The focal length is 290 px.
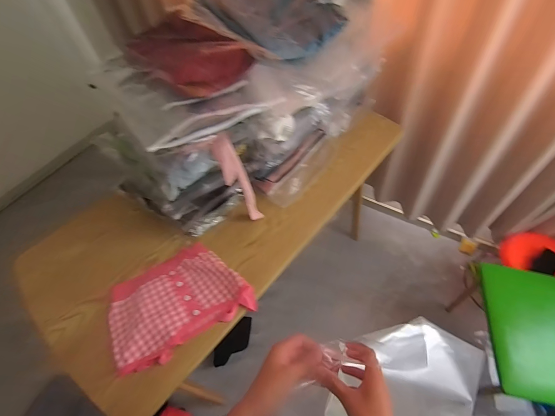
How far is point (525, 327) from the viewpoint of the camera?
3.446 ft

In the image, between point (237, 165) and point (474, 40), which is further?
point (474, 40)

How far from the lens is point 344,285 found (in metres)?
1.61

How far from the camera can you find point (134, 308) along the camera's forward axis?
2.238 feet

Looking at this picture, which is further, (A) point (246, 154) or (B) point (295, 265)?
(B) point (295, 265)

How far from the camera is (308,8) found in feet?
2.38

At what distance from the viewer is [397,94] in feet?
3.37

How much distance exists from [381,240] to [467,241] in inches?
17.63

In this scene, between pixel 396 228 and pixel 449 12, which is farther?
pixel 396 228

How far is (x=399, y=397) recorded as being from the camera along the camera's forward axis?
1.644 ft

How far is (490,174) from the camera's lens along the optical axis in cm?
105.0

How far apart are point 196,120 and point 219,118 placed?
5.3 cm

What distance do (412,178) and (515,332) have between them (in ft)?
2.40

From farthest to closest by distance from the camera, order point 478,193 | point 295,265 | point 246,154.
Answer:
point 295,265 > point 478,193 > point 246,154

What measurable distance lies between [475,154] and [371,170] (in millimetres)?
426

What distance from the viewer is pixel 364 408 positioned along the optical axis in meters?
0.31

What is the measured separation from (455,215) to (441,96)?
0.60 metres

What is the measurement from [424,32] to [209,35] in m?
0.62

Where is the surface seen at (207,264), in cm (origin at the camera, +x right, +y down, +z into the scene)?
(-17.8, 14.4, 73.1)

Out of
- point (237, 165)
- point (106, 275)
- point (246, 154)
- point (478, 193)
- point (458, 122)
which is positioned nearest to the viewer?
point (237, 165)

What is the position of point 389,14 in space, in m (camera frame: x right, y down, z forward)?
(0.347, -0.598, 0.886)

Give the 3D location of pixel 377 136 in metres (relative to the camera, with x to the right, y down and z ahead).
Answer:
(0.340, -0.241, 0.957)

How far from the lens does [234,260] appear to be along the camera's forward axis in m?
0.76
